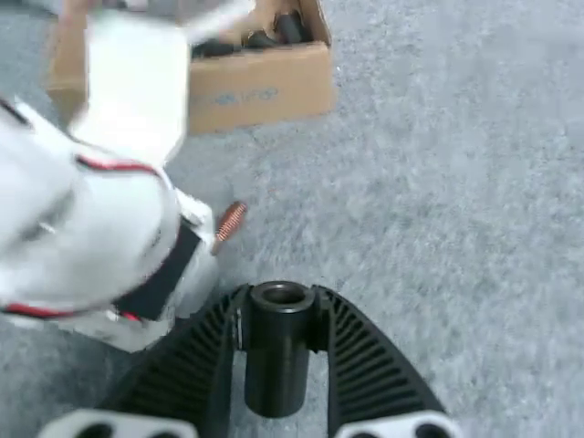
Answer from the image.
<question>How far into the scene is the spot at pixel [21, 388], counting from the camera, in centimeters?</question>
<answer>The camera is 18.1 cm from the spot at pixel [21, 388].</answer>
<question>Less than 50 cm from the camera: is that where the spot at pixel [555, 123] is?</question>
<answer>Yes</answer>
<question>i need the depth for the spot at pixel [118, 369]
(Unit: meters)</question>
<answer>0.183 m or so.</answer>
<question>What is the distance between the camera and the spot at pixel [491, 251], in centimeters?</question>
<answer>Its depth is about 19.9 cm.</answer>
